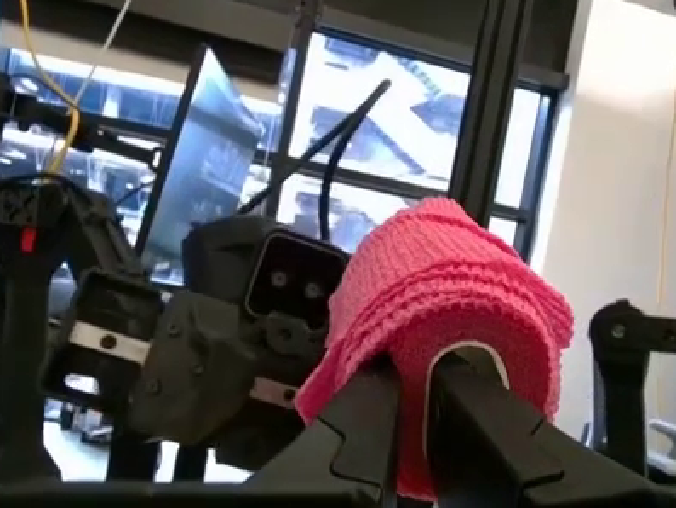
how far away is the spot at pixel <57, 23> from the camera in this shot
3109 millimeters
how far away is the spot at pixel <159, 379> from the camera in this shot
221 millimeters
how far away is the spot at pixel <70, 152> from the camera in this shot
1075 millimeters
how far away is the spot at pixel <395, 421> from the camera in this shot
73 millimeters
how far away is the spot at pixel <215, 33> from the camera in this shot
3168 millimeters
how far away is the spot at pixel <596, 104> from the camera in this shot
3273 millimeters
